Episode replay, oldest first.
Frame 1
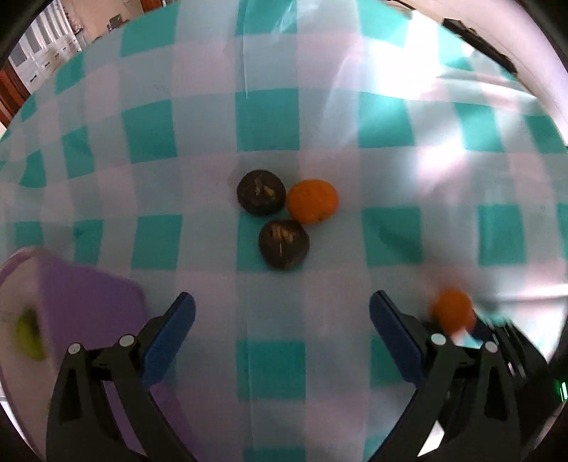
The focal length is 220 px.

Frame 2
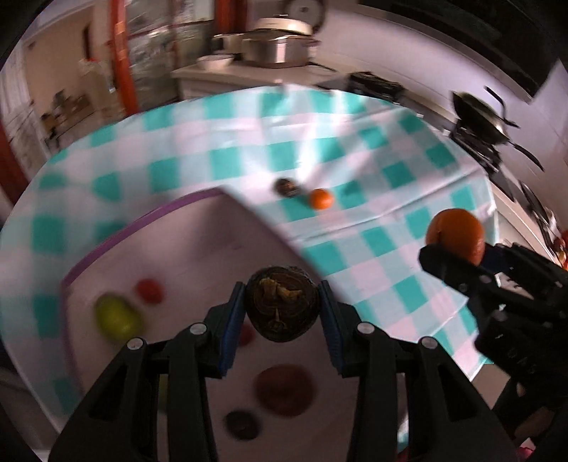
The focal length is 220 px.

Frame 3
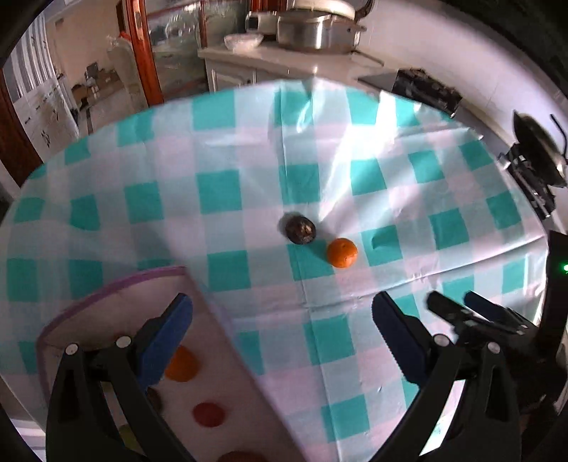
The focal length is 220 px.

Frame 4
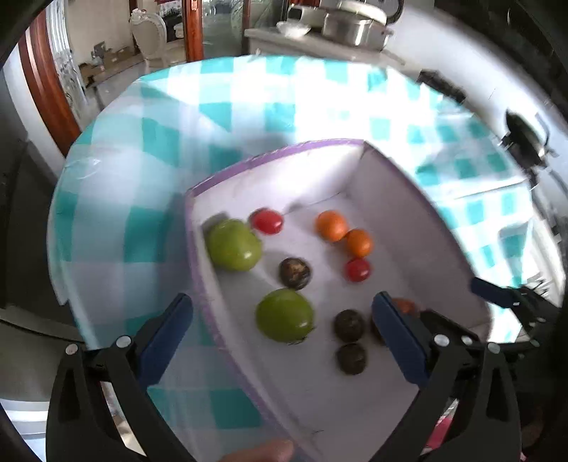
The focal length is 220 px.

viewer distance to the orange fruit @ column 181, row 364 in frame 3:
18.8 cm.
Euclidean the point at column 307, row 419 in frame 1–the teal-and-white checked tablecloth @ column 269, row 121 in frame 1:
25.9 cm.
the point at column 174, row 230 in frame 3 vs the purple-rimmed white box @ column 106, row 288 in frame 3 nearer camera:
The purple-rimmed white box @ column 106, row 288 in frame 3.
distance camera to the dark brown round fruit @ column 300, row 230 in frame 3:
29.8 cm.
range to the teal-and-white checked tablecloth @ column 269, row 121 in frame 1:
17.0 cm.
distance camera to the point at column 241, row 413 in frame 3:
19.1 cm.
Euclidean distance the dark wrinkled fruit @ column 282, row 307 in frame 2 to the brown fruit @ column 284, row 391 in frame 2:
13.7 cm.
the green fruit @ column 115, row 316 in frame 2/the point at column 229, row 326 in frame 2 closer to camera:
The point at column 229, row 326 in frame 2.
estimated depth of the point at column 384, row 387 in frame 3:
20.9 cm.
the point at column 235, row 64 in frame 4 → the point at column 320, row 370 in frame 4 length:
48.5 cm.
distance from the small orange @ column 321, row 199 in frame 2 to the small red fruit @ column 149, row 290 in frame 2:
31.6 cm.
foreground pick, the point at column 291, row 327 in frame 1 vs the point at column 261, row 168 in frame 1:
The point at column 291, row 327 in frame 1.
